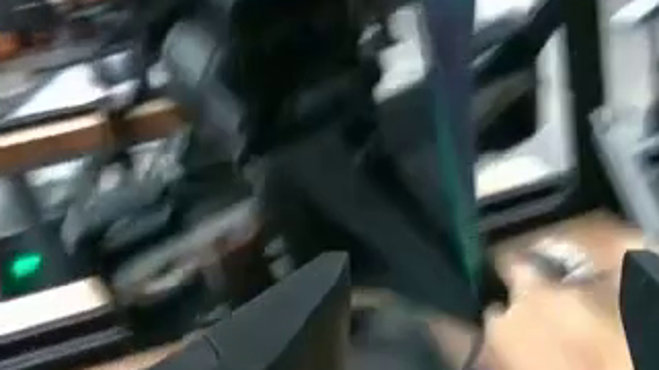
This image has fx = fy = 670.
Question: If I'm looking through this camera, how far away is the surface at (x=187, y=241) in cm?
Answer: 23.9 cm.

Question: I want to know how far the surface at (x=187, y=241) is from the surface at (x=534, y=101). (Unit: cm)
Answer: 15.8 cm.

Question: Looking at this photo, what's the depth of the surface at (x=85, y=208) in cm?
Answer: 24.2 cm.

Question: Between the surface at (x=444, y=216) and the surface at (x=504, y=247), which is further from where the shot was taken?
Answer: The surface at (x=504, y=247).

Question: For this image, determine the depth of the surface at (x=161, y=305). (Unit: cm)
Answer: 24.8 cm.

